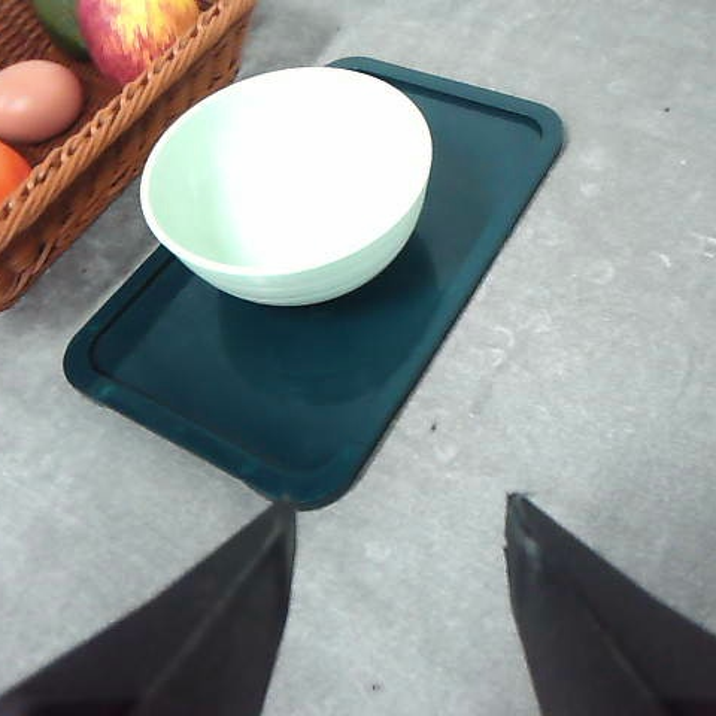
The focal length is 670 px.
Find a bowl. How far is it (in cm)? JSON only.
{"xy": [284, 187], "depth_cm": 35.3}
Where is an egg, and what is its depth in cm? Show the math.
Pixel: (32, 100)
Edges: (31, 60), (31, 142)
Size in the image = 142 - 60 = 82 px
True size: about 4.6 cm
Distance = focal length * true size / size in the image = 670 * 4.6 / 82 = 37.6 cm
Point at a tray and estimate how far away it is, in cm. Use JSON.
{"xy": [284, 396], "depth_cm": 31.2}
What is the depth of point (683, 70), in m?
0.405
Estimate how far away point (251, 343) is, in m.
0.330
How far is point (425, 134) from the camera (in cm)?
29.8
